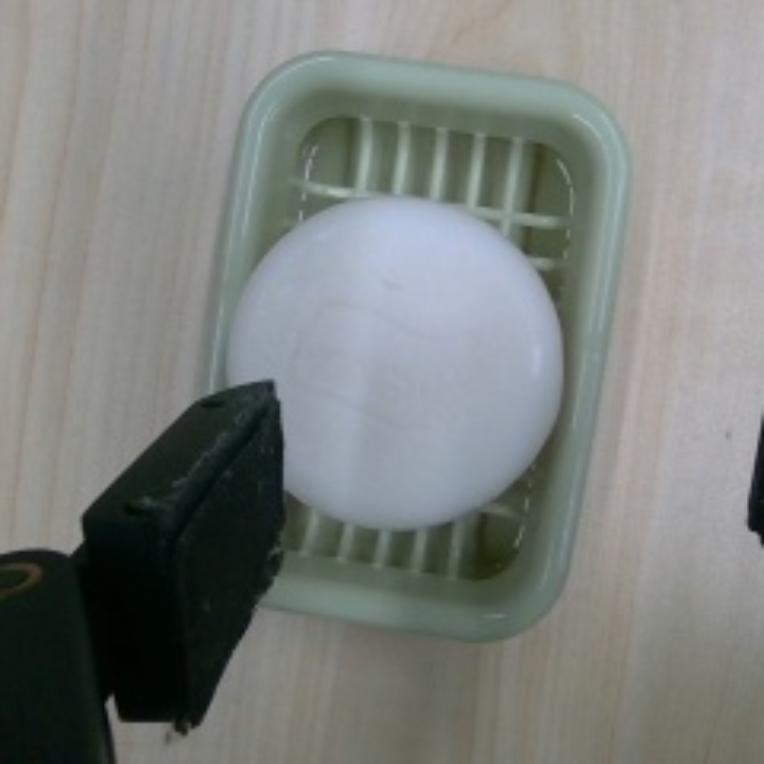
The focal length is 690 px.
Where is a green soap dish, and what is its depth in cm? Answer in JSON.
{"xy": [367, 125], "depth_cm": 15.9}
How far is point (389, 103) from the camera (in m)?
0.153
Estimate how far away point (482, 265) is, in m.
0.127
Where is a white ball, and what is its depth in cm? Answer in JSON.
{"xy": [399, 329], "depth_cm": 12.7}
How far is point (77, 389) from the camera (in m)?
0.185
